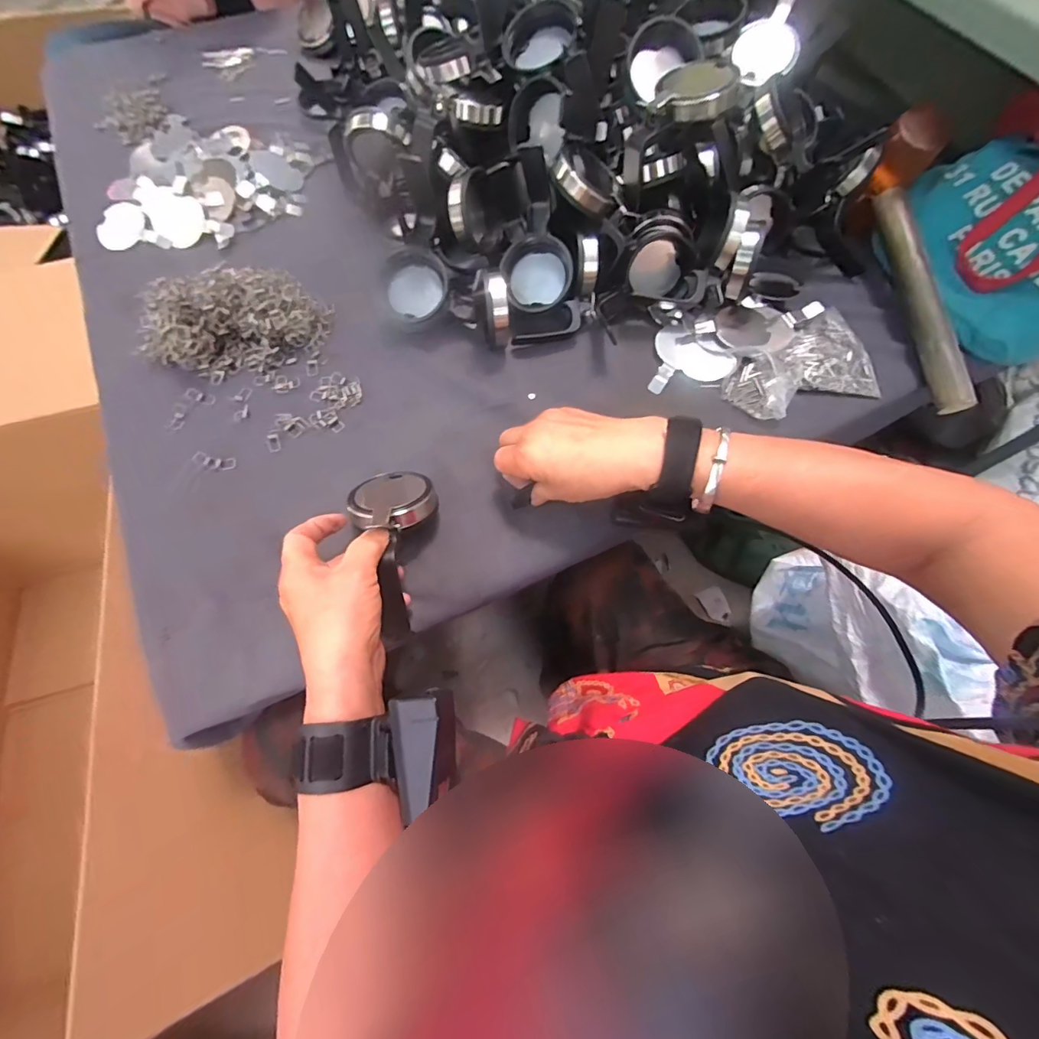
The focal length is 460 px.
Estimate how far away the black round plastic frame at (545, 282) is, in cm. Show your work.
Edge pixels: (532, 235), (548, 341)
True size across the view ≈ 10.5 cm
Apparent size = √((548 − 532)² + (341 − 235)²) = 107 px
Distance = focal length × true size / apparent size = 460 × 10.5 / 107 = 45.1 cm
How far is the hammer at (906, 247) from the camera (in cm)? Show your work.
Edge pixels: (906, 111), (940, 416)
True size across the view ≈ 31.0 cm
Apparent size = √((940 − 906)² + (416 − 111)²) = 307 px
Distance = focal length × true size / apparent size = 460 × 31.0 / 307 = 46.4 cm
